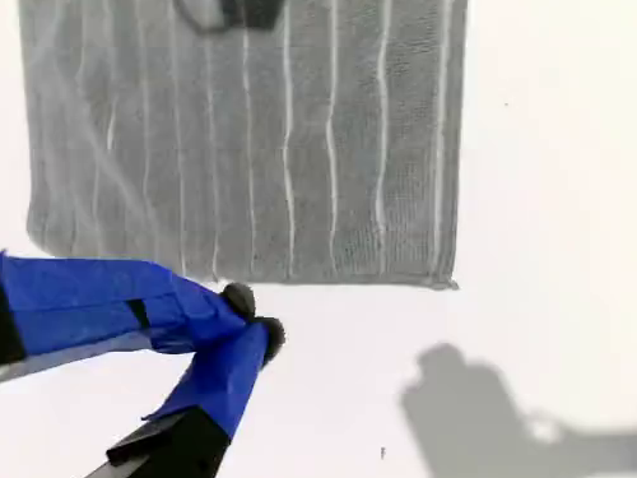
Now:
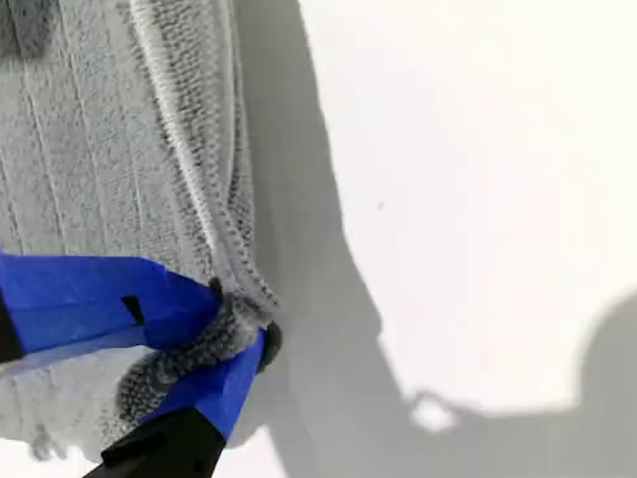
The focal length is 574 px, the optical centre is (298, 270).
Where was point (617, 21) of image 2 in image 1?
out of view
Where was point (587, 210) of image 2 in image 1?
out of view
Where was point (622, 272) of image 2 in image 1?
out of view
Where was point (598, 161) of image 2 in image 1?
out of view
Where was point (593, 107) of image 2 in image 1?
out of view
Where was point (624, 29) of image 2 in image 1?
out of view
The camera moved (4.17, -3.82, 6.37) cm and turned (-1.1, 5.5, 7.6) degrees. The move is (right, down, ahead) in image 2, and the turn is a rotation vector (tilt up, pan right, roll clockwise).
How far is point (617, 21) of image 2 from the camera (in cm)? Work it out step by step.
Match in image 1: out of view, so can't triangulate
Depth by eye ≈ 11.2 cm
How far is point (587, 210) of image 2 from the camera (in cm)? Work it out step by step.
Match in image 1: out of view, so can't triangulate
Depth by eye ≈ 12.3 cm
